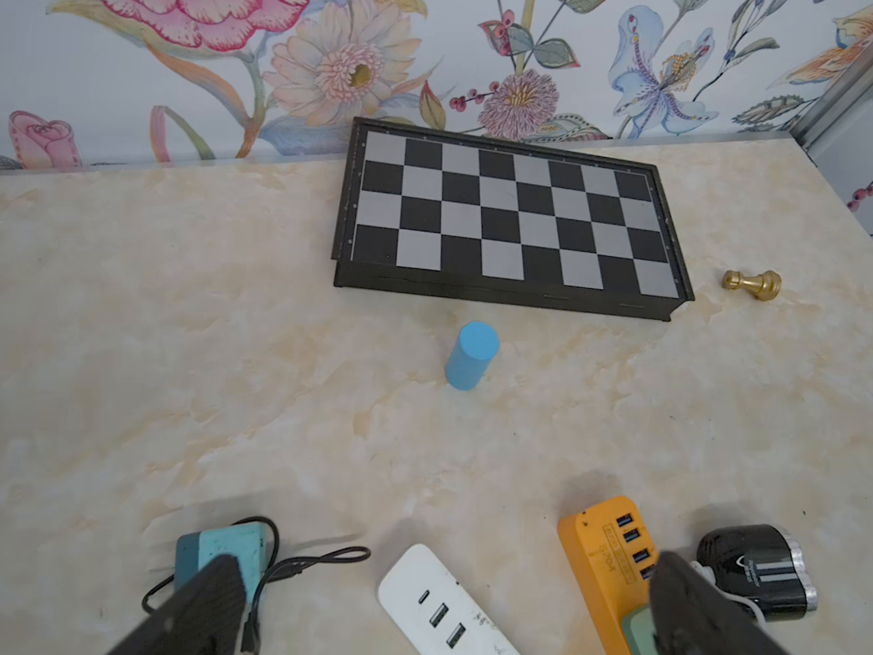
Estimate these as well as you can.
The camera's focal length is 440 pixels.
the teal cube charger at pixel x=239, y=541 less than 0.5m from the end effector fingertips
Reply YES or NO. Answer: YES
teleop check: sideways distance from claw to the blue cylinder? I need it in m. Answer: 0.018m right
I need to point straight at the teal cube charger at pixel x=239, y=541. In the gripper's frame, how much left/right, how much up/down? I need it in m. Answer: 0.122m left, 0.130m down
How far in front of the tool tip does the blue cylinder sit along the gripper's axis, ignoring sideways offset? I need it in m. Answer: 0.208m
